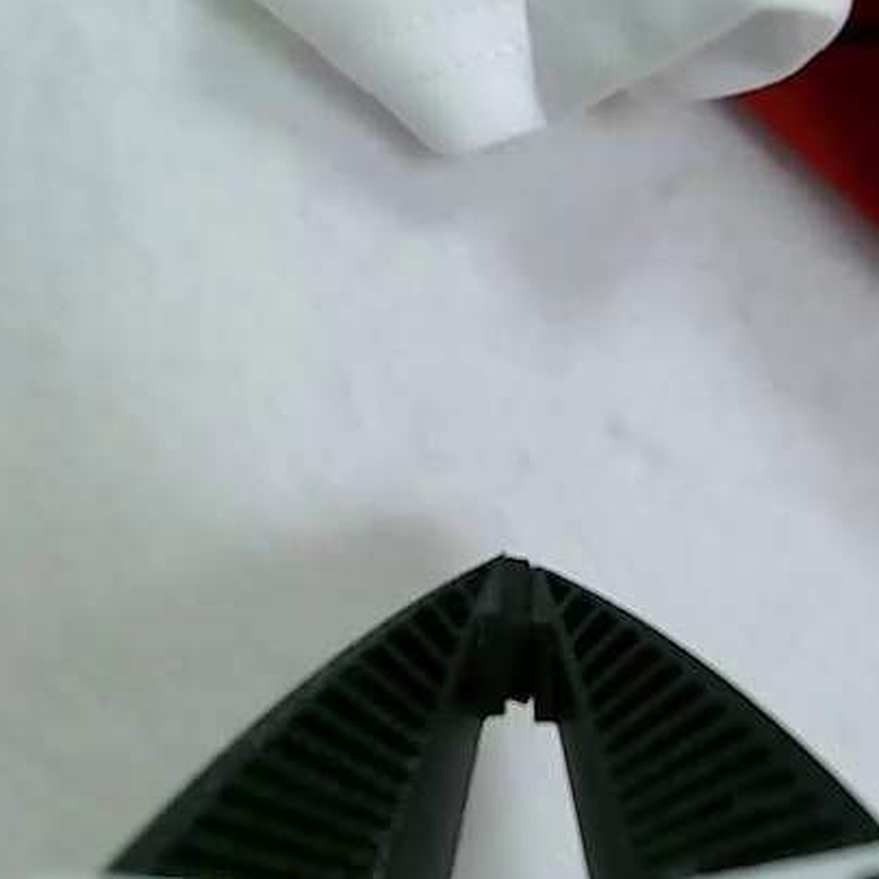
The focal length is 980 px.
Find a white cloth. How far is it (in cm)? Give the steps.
Location: (487, 35)
Edge pixels: (309, 40), (830, 40)
Span in the image = 830 - 309 = 521 px
True span ≈ 7.9 cm
Distance = focal length * true span / span in the image = 980 * 7.9 / 521 = 14.9 cm
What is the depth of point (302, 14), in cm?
15.3
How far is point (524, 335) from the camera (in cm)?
14.6
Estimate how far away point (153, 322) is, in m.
0.147
